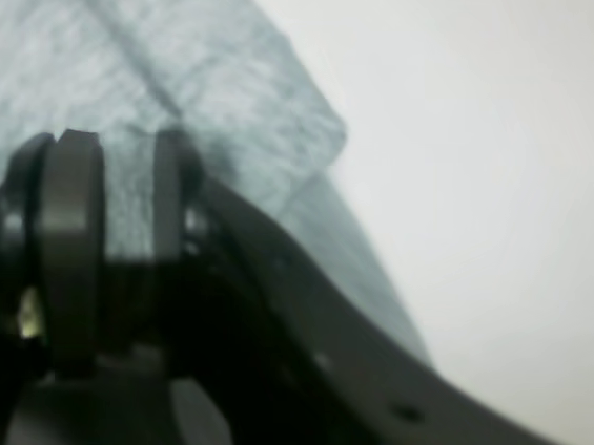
1. Give the depth of the spot at pixel (537, 371) relative to the camera. Answer in cm. Leave out the unit.
12.8
2. Checking: how far is the spot at pixel (428, 121) from my camera right now? Answer in cm. Leave out the unit.
12.1
3. What depth does the camera see the spot at pixel (490, 63) at? Answer in cm. Leave out the unit.
12.5
4. Which would the camera see as farther away: the spot at pixel (463, 362) or the spot at pixel (326, 315)?
spot at pixel (463, 362)
5. Tell me how far it is between the spot at pixel (490, 63) and the spot at pixel (571, 327). Answer in cm. Leave out the unit.
5.4
6. Distance, the spot at pixel (470, 244) to the spot at pixel (428, 121)? Answer in cm. Leave out the unit.
2.5
7. Tell me how far into the scene the spot at pixel (470, 244) sits, measured from the camera. Answer in cm. Leave out the unit.
12.3
